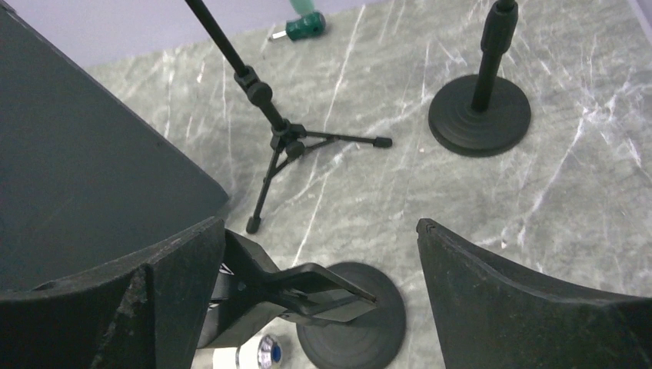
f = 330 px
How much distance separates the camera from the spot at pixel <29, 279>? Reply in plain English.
It's about 31.2 cm away.

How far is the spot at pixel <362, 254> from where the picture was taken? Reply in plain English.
Approximately 36.0 cm.

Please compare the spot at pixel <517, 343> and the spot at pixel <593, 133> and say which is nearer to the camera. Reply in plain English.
The spot at pixel <517, 343> is the nearer one.

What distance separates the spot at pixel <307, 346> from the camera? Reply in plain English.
About 32.7 cm from the camera.

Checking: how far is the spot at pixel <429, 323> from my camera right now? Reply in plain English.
Roughly 31.7 cm.

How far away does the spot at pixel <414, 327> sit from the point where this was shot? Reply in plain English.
Roughly 31.8 cm.

